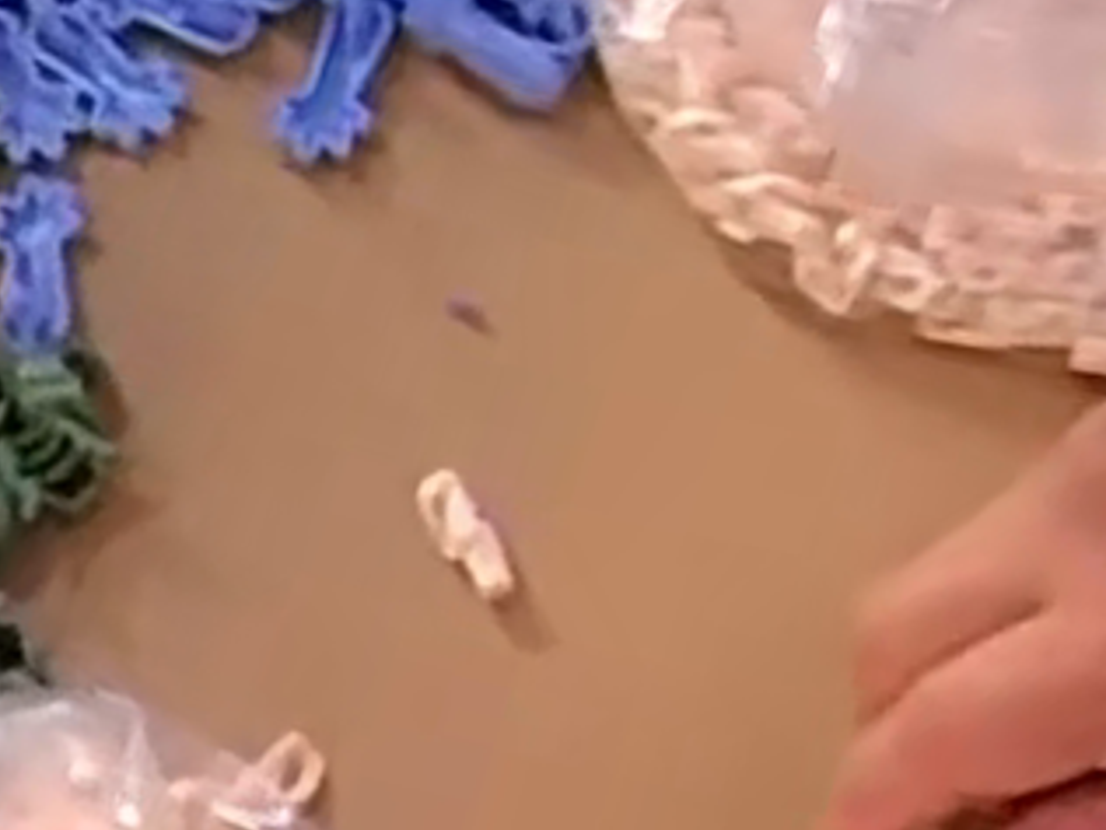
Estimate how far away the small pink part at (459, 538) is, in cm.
44.3
